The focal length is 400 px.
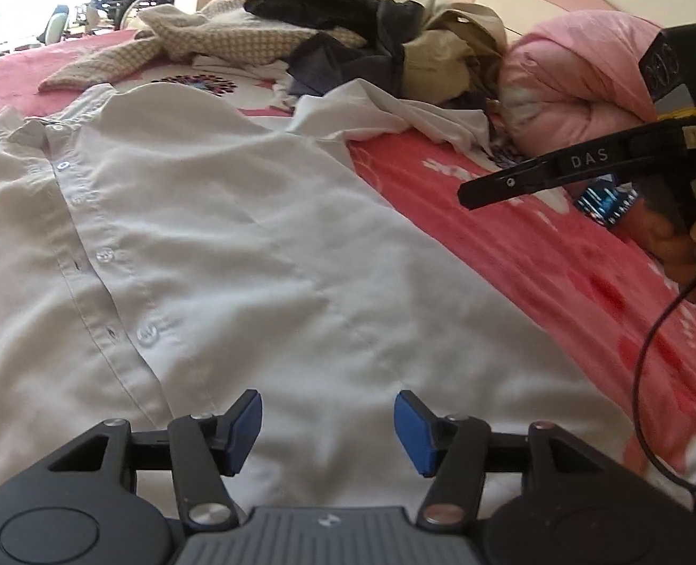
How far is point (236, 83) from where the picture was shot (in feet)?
1.650

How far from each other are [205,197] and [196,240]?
4.9cm

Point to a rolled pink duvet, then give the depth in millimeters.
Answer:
(580, 81), 485 millimeters

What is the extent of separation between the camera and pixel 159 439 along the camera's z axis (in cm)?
8.7

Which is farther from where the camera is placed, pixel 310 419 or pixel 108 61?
pixel 108 61

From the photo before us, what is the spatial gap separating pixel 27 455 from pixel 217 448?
0.118m

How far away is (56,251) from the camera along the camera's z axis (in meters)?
0.201

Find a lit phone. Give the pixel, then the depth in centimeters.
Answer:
[606, 203], 51.2 centimeters

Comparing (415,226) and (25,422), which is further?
(415,226)

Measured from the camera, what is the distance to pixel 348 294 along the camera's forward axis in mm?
248

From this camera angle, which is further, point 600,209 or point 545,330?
point 600,209

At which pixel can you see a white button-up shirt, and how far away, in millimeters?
[218,262], 235 millimeters

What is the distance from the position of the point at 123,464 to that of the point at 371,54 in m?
0.596

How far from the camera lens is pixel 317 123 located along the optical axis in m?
0.369

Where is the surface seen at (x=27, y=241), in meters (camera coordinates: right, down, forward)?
(-0.206, -0.031, 0.197)

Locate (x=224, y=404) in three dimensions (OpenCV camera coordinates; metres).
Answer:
(-0.057, 0.056, 0.173)

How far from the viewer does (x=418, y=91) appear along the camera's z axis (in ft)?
1.805

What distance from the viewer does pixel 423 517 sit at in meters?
0.059

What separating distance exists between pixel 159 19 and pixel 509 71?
1.865 feet

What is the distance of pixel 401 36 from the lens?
0.549 metres
